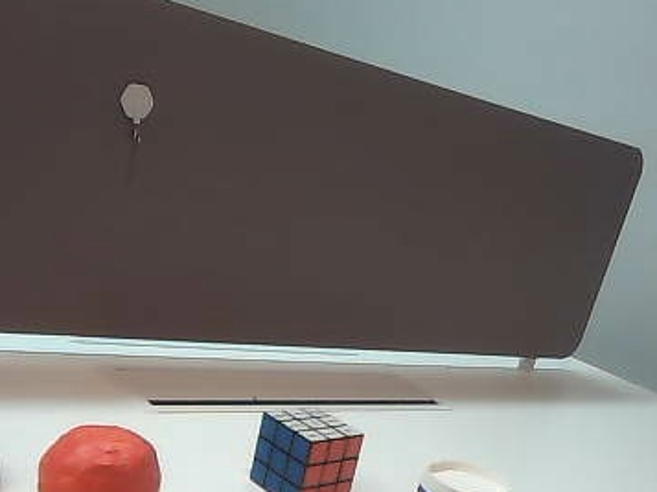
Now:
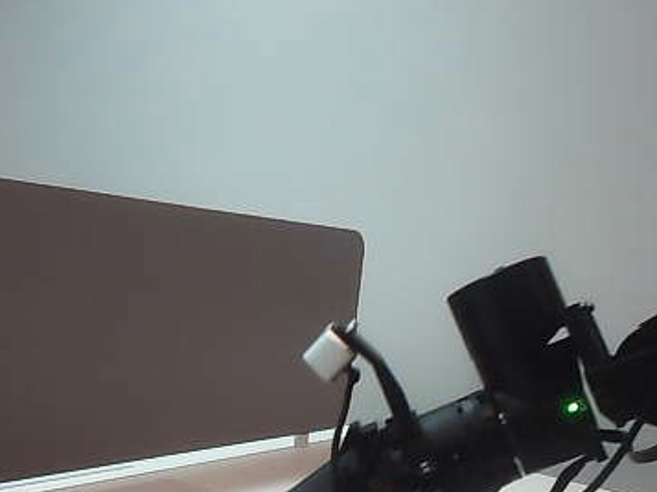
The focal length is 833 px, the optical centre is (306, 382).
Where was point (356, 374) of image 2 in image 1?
moved
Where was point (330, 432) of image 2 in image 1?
[558, 361]
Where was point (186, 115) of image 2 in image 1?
[469, 4]
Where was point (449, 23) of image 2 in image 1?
out of view
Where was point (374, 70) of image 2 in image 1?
out of view
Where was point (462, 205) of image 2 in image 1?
out of view
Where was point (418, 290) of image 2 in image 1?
out of view
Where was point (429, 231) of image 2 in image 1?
out of view
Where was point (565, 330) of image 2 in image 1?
moved
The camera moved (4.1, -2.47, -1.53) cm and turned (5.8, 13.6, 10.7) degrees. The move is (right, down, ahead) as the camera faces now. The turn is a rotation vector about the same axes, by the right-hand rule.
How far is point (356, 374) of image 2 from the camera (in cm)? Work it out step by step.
In image 1: it moved, so can't triangulate
Estimated depth: about 48.6 cm
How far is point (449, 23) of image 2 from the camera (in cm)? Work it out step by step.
In image 1: out of view, so can't triangulate
Estimated depth: about 145.6 cm
